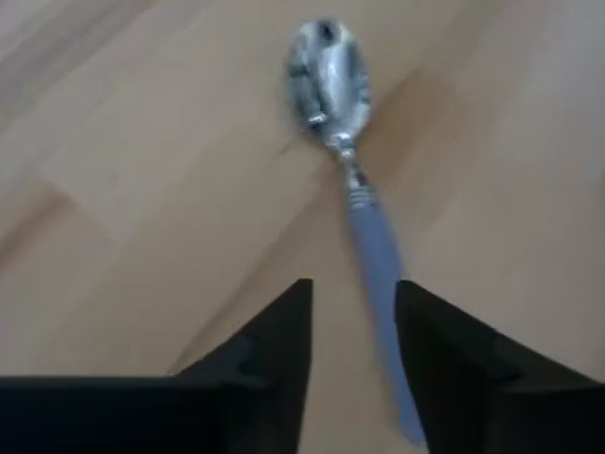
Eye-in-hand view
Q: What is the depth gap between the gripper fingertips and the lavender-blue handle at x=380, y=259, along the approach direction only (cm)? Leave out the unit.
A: 5.6
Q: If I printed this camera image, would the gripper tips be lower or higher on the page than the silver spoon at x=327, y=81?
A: Lower.
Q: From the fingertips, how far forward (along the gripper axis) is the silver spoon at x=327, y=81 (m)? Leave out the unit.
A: 0.085
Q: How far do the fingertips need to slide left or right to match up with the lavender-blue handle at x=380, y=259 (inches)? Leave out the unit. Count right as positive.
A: +0.5
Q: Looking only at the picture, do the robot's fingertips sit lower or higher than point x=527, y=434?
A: Higher.
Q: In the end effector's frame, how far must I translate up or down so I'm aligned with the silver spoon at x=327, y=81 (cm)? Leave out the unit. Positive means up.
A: +5.6
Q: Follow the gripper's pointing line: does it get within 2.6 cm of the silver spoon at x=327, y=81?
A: No.
